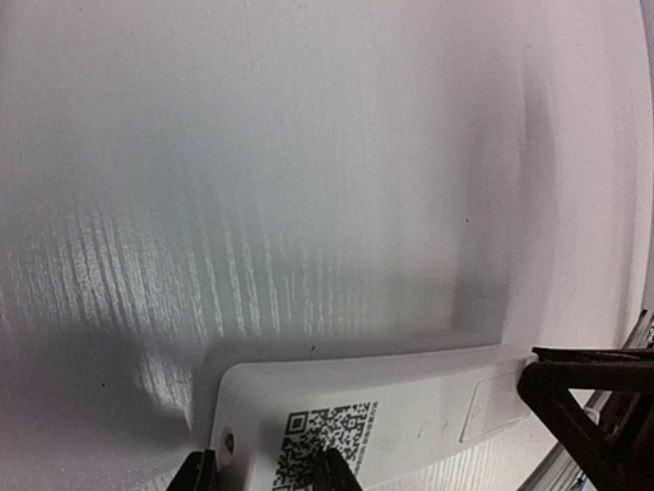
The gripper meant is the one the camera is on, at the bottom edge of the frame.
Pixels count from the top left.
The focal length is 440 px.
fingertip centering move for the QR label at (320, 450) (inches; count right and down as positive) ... [0.5, -0.2]
